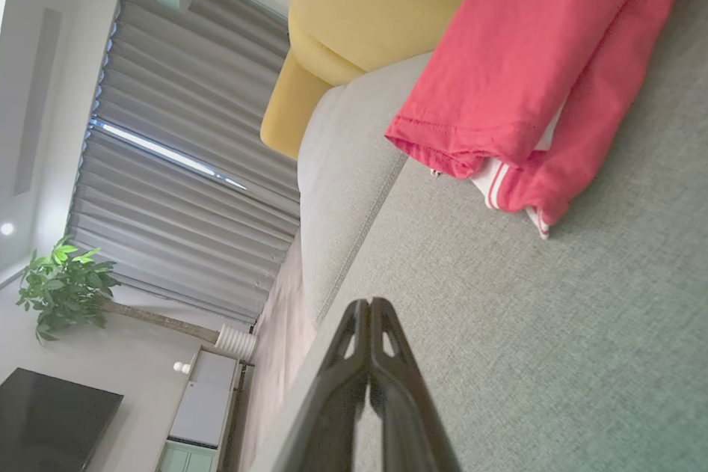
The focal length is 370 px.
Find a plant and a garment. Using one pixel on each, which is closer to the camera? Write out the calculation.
Plant: at (65, 286), depth ≈ 277.3 cm
Garment: at (529, 94), depth ≈ 16.1 cm
Compare the depths: 16.1 < 277.3
Closer: garment
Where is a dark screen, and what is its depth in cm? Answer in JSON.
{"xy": [14, 439], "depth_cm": 204.0}
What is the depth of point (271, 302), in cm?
355.1
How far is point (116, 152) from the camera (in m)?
3.25
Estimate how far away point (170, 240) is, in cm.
365.0
